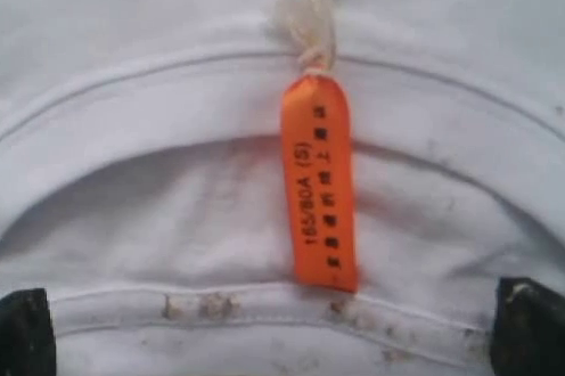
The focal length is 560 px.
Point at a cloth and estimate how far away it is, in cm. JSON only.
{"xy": [98, 74], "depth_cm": 12.6}
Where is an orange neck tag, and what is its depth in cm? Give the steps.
Position in the image: (316, 112)
Edges: (313, 75), (323, 285)
Apparent size = √((323 - 313)² + (285 - 75)²) = 210 px
Real size ≈ 4.8 cm
Distance = focal length · real size / apparent size = 560 · 4.8 / 210 = 12.8 cm
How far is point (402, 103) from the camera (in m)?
0.122
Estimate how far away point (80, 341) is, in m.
0.140
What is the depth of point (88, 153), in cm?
12.6
